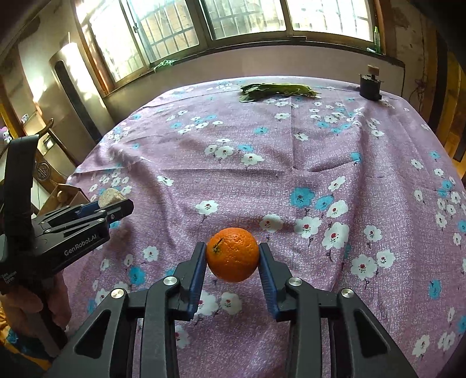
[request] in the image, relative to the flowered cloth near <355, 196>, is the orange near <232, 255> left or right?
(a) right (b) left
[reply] (b) left
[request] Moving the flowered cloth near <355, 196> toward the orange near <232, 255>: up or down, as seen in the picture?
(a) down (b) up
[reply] (a) down
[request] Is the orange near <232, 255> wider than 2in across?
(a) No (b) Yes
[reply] (a) No
